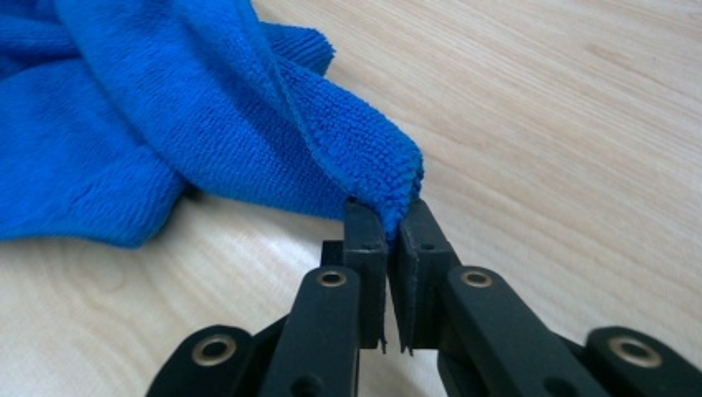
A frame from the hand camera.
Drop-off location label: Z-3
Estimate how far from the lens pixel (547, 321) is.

11.7 cm

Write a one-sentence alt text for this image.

A black two-fingered gripper pinches the corner of a blue cloth on a pale wood-grain surface.

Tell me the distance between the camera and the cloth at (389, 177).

9.6 cm

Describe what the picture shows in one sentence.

The picture shows a rumpled blue textured cloth lying on a light wood-grain surface, with one end held between the black jaws of a gripper.

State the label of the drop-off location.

The drop-off location is labelled Z-3.

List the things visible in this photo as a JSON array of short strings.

["blue cloth", "black gripper", "light wood-grain surface"]

